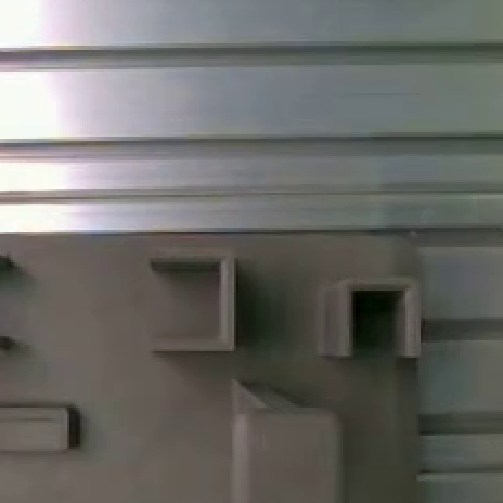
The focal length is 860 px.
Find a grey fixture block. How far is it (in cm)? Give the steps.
Location: (289, 445)
Opposite edges: (235, 455), (341, 455)
Size in the image = 341 - 235 = 106 px
Physical size ~ 2.7 cm
Depth = focal length * physical size / size in the image = 860 * 2.7 / 106 = 21.9 cm
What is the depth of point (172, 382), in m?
0.36
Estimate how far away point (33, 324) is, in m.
0.36
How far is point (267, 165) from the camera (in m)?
0.37
